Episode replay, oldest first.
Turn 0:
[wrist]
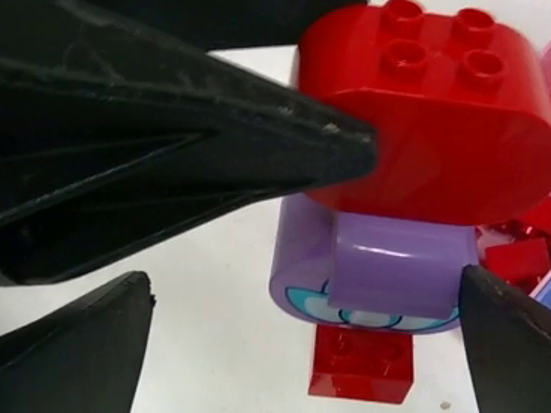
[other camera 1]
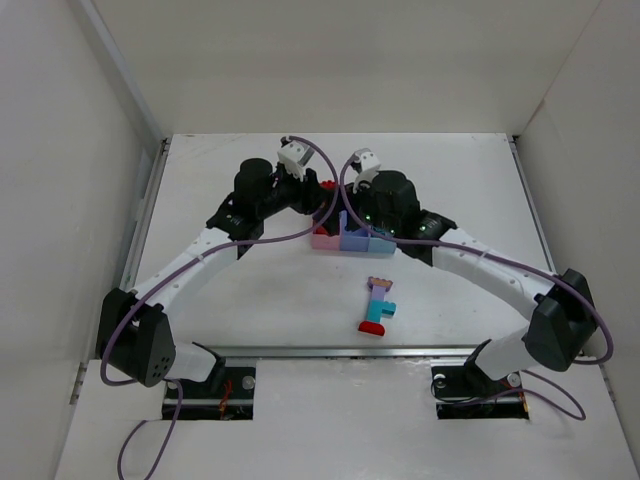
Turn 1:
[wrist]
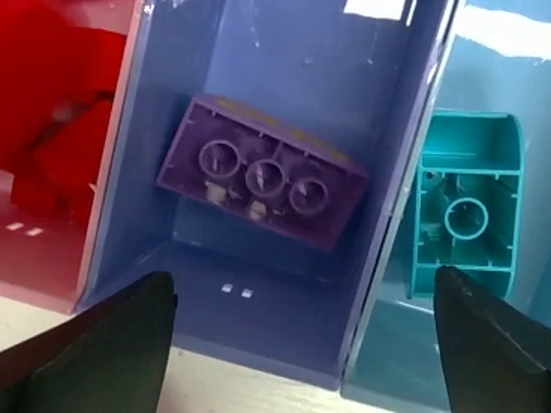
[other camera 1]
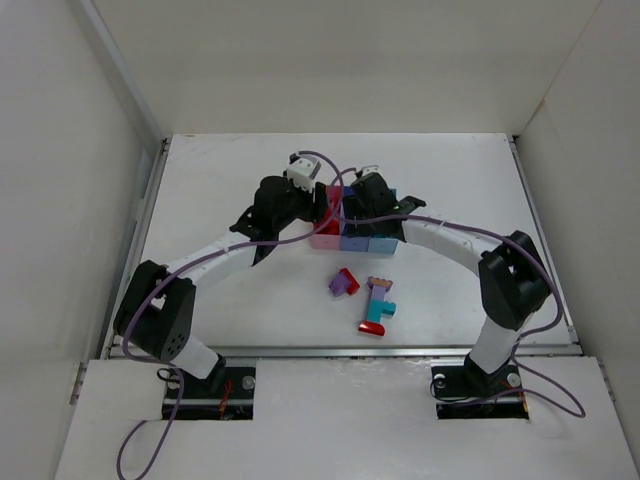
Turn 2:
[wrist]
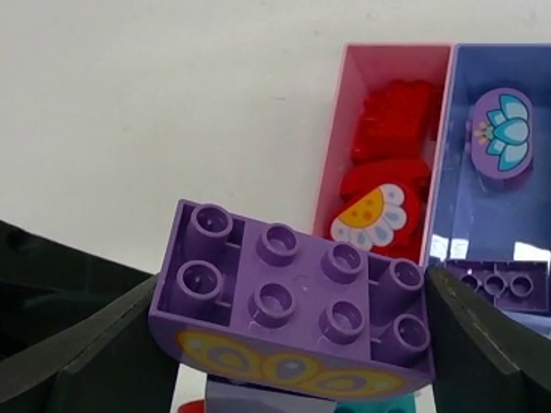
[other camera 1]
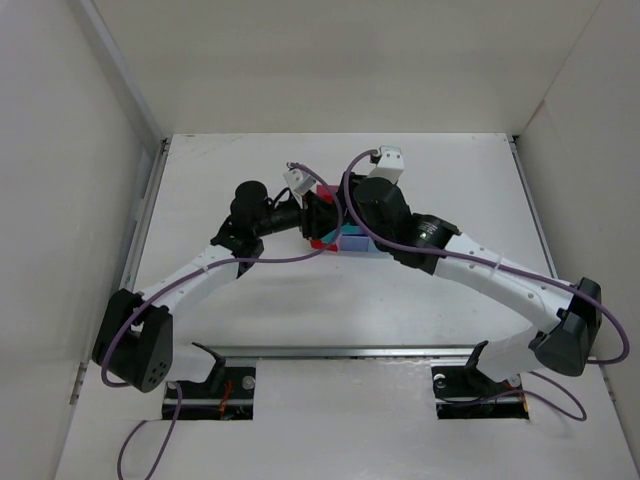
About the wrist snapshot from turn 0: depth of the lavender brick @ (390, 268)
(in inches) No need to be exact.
About 6 inches
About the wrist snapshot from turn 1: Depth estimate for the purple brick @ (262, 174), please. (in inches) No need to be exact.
About 8 inches
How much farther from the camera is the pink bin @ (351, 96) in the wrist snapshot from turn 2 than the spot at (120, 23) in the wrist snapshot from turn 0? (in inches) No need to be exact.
12 inches
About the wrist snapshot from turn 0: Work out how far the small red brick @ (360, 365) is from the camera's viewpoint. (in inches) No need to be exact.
About 7 inches
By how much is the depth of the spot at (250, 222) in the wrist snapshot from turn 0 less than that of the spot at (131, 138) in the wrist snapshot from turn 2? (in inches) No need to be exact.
5 inches
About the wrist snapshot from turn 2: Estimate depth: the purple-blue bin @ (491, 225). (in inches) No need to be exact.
About 15 inches
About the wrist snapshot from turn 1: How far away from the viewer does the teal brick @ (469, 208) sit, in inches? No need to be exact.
About 7 inches
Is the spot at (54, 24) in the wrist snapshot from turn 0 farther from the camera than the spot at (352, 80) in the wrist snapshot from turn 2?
No
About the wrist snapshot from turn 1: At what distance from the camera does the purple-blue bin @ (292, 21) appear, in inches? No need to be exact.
About 8 inches
